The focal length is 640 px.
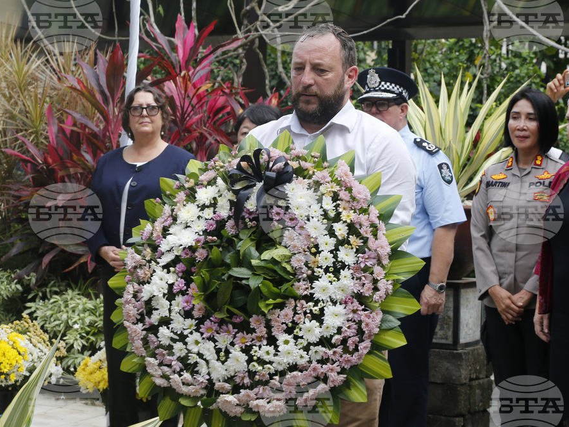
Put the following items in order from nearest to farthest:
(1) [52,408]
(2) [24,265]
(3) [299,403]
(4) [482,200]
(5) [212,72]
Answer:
(3) [299,403], (4) [482,200], (1) [52,408], (2) [24,265], (5) [212,72]

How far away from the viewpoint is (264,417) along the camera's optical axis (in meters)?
1.46

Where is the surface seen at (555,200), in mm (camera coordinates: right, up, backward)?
(1164, 54, -2729)

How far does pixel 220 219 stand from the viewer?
62.3 inches

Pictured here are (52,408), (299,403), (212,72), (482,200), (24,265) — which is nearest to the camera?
(299,403)

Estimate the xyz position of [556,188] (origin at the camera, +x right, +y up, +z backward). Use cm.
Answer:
(119, 11, -279)

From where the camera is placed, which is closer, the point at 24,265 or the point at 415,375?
the point at 415,375

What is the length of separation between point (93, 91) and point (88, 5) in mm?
1578

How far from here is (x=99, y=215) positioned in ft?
10.6

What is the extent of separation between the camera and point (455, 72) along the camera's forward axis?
350 inches

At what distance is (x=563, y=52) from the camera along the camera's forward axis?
7.71 metres

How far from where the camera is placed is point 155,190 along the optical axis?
3129 millimetres

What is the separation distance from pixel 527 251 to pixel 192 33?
10.4ft

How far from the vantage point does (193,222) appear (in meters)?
1.58

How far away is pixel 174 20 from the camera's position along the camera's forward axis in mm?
6921

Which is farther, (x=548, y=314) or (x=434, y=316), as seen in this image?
(x=434, y=316)

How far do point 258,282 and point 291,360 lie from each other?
0.19 meters

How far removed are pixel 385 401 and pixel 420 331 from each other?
0.41m

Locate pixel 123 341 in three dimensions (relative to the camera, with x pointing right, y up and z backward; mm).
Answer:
(-428, -339, -1705)

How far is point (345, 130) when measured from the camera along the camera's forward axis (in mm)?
2052

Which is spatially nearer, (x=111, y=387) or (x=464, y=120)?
(x=111, y=387)

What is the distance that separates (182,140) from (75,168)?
2.61 feet

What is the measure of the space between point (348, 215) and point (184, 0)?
576 cm
